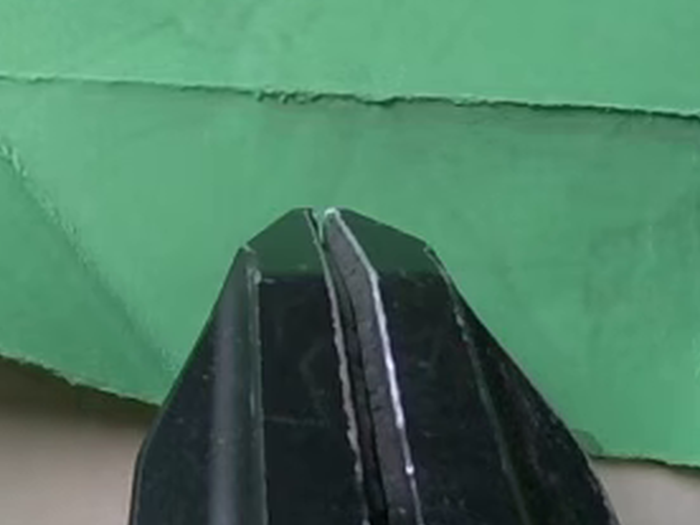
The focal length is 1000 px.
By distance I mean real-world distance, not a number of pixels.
Straight-line distance, point (105,310) to point (447,148): 4.2 centimeters.
From point (13,26) to point (566,437) it is 8.0 centimeters.
From where the picture was taken, point (447,148) is about 11.2 centimeters away.
Between point (13,26) and point (356,224), the object deeper in the scene is point (13,26).
Of point (105,310) and point (566,437), the camera is closer to point (566,437).
Of the pair point (173,252) and point (173,427), the one farther out is point (173,252).
A straight line from point (173,252) to point (173,427) would be 3.7 centimeters long.
